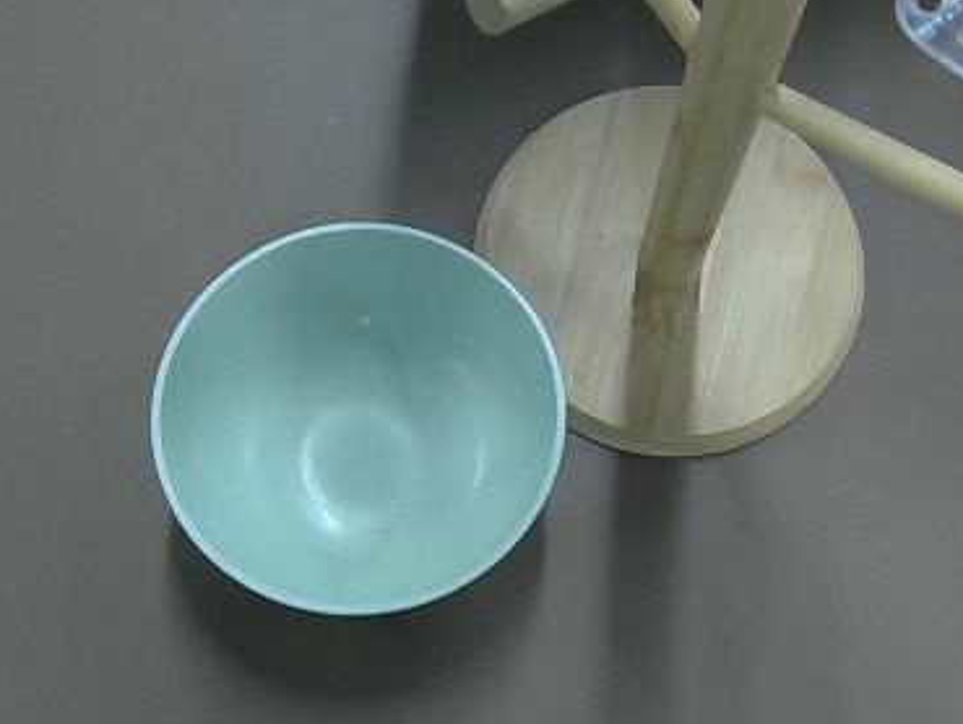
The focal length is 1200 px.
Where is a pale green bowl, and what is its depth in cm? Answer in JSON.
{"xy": [360, 423], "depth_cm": 44.1}
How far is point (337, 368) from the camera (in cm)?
43.9
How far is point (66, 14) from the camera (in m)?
0.488
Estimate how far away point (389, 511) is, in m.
0.434
